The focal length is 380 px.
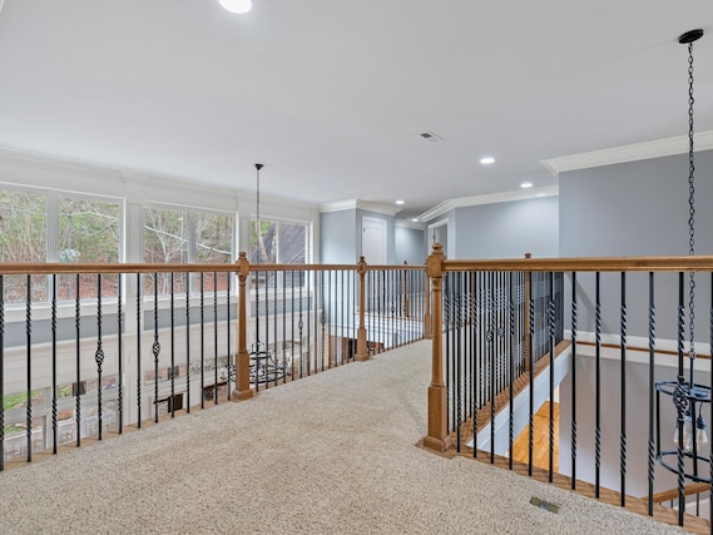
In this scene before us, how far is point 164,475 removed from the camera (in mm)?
1899

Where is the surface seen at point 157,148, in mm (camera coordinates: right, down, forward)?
(-2301, -1375, 4430)

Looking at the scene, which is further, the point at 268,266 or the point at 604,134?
the point at 604,134

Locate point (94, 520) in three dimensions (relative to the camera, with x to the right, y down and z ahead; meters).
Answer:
(-1.09, 1.05, 1.59)

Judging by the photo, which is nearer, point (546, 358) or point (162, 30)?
point (162, 30)

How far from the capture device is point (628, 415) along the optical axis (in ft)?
15.3

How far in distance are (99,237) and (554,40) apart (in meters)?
5.72

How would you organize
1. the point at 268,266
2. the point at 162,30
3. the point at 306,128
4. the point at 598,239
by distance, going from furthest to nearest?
the point at 598,239 → the point at 306,128 → the point at 268,266 → the point at 162,30

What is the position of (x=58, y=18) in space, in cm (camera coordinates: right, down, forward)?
(-172, -144, 221)

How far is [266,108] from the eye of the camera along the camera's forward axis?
3.39 meters

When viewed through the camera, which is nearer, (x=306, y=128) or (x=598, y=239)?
(x=306, y=128)

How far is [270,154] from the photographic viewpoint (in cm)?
471

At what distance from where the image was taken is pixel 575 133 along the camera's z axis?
4008mm

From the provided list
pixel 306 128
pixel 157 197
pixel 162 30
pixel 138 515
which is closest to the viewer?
pixel 138 515

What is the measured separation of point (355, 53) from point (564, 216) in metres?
3.82

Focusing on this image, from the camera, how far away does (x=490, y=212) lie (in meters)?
7.25

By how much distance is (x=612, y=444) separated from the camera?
472cm

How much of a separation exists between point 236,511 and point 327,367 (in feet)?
6.95

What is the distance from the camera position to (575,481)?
1.85 m

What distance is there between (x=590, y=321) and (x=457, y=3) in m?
4.28

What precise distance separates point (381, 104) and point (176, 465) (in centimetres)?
300

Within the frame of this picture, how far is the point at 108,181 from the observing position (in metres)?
5.34

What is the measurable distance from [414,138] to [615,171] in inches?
102
